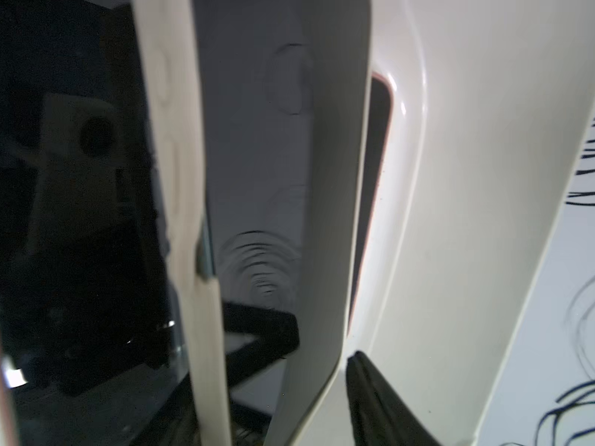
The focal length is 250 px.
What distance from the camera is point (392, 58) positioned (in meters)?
0.13

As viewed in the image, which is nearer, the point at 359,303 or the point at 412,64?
the point at 412,64

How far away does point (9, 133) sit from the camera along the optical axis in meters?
0.06

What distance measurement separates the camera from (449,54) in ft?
0.43

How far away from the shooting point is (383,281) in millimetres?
181

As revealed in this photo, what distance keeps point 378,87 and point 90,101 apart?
12.6 centimetres

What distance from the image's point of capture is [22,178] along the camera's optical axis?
59mm

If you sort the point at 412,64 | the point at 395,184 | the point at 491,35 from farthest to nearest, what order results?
the point at 395,184 → the point at 412,64 → the point at 491,35

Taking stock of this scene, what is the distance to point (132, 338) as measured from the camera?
0.263ft

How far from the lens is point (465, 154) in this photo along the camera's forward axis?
14.6 cm

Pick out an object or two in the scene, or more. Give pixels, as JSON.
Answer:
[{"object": "cream phone", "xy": [261, 154]}]

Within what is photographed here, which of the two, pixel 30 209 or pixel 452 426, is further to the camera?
pixel 452 426

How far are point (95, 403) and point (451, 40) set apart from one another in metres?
0.20

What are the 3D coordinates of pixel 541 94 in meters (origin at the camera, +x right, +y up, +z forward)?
(0.109, 0.054, 0.119)

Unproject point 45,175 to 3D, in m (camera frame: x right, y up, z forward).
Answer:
(-0.067, 0.012, 0.062)

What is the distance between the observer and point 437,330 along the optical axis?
16.1 cm

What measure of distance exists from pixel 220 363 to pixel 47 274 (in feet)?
0.17

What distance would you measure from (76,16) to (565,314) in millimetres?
552
